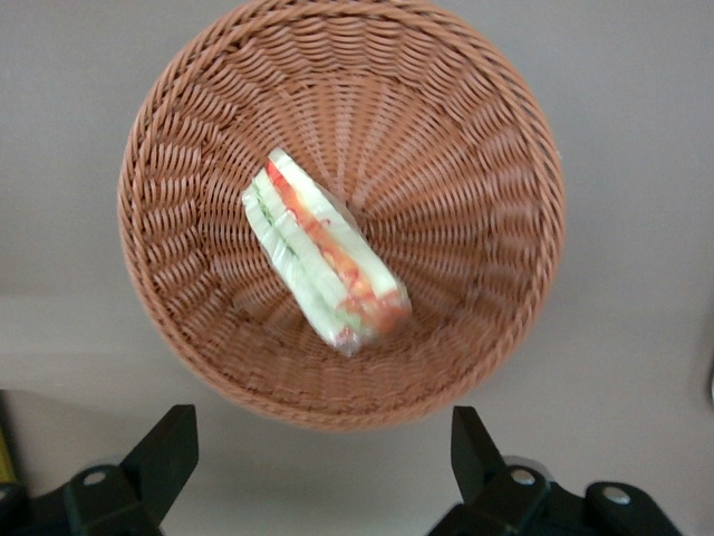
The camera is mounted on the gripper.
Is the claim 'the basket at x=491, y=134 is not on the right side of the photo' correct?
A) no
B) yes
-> A
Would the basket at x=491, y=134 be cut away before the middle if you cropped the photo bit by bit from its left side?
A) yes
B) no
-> B
